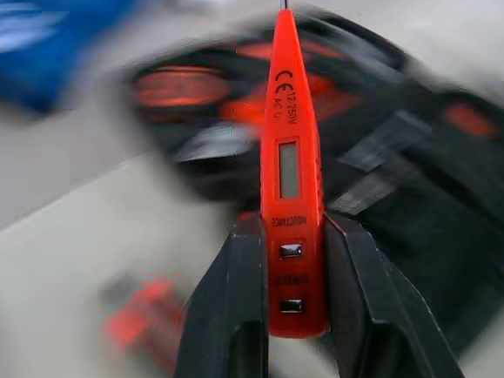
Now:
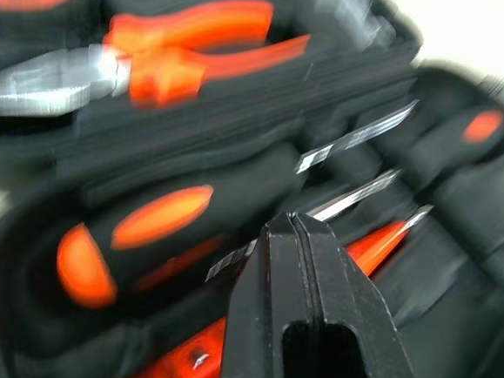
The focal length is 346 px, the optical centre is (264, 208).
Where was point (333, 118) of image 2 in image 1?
[374, 133]
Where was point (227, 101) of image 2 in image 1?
hidden
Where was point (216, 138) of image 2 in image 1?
hidden
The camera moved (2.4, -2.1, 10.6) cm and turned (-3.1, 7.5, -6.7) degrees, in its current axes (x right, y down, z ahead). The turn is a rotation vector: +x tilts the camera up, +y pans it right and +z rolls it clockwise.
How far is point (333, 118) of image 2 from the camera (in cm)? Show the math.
Same point in image 1: (374, 133)
Lens distortion: small
With the camera's turn undone = (374, 133) rotated by (3.1, -7.5, 6.7) degrees = (336, 127)
Shift in y = 127 − 118 = 9 px, too small to triangulate
Depth by eye ≈ 15.1 cm
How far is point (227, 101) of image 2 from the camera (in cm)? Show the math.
Same point in image 1: hidden, so can't triangulate
Depth by eye ≈ 13.3 cm
